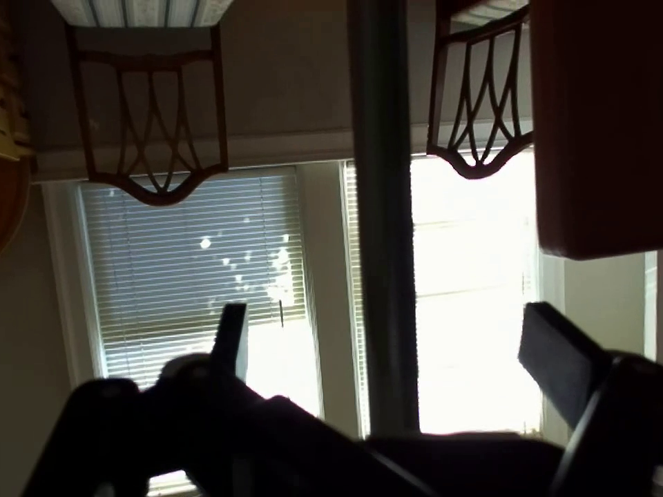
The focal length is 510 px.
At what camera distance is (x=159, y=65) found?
1.345 m

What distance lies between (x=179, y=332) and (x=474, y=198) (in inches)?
42.88

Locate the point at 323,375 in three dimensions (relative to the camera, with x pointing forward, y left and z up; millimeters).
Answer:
(1710, 29, -428)

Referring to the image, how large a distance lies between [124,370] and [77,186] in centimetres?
60.8

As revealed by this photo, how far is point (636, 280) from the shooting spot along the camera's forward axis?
1.625 meters

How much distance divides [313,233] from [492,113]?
0.671 meters

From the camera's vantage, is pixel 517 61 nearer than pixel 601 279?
Yes

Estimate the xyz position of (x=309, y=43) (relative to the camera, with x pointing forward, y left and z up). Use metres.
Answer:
(1.540, 0.070, 0.623)

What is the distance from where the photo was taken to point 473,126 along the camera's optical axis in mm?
1571

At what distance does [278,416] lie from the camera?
0.299ft

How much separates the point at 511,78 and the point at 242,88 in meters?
0.782

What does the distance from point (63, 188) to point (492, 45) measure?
4.369 ft

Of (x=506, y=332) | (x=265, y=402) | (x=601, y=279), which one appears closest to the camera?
(x=265, y=402)

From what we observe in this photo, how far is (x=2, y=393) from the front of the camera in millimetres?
1520

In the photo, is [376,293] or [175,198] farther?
[175,198]

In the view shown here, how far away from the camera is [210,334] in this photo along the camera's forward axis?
5.412 ft

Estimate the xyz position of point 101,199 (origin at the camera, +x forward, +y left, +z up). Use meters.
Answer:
(1.513, 0.711, 0.152)

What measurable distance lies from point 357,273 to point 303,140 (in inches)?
18.34

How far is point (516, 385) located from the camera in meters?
1.939

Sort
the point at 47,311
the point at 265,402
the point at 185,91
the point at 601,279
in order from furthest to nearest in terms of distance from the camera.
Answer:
1. the point at 601,279
2. the point at 47,311
3. the point at 185,91
4. the point at 265,402

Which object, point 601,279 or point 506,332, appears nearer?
point 601,279

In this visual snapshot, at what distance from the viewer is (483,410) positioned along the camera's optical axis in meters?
1.925

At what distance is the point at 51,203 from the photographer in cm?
146.2
